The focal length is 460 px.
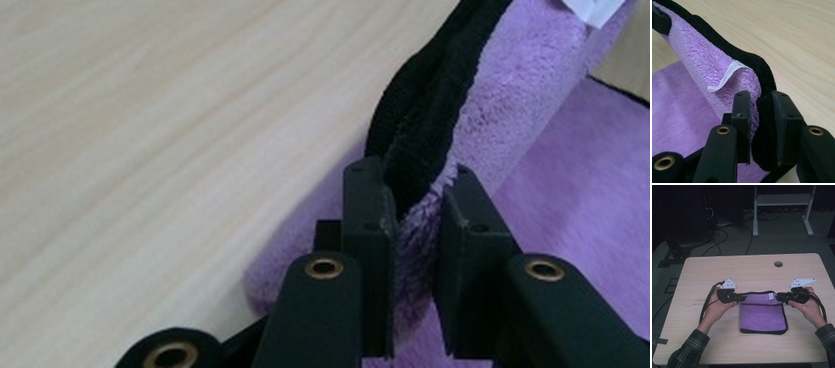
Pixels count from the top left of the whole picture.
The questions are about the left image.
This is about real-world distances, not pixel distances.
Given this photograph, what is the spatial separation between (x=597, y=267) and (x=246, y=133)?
6.31 inches

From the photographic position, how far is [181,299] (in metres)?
0.175

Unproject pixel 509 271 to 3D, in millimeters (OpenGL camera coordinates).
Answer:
(28, -14, -69)

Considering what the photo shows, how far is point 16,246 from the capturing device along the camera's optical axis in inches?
7.43

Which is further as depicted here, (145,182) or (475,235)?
(145,182)

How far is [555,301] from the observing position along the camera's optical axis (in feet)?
0.201

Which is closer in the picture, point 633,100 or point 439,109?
point 439,109

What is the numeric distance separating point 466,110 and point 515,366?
0.061 metres

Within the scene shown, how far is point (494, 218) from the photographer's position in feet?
0.257

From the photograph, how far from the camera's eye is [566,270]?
0.068 m

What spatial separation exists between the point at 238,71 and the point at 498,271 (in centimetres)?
20.0

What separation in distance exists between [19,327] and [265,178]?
101 millimetres

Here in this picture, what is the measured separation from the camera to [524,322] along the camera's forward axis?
62 mm

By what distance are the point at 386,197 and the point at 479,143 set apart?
35 millimetres

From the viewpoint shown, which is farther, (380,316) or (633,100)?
(633,100)

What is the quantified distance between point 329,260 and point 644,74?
264mm

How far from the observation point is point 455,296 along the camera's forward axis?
0.075 metres

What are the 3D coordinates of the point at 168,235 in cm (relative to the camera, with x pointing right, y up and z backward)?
(-6.2, -2.0, -19.0)

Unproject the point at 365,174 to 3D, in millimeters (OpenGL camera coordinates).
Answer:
(9, 2, -98)

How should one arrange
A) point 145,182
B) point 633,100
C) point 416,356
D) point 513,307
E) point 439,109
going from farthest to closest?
point 633,100 → point 145,182 → point 416,356 → point 439,109 → point 513,307

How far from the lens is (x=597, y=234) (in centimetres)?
17.8

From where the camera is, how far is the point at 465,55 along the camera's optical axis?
0.120 m

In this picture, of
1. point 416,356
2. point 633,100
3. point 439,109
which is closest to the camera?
point 439,109
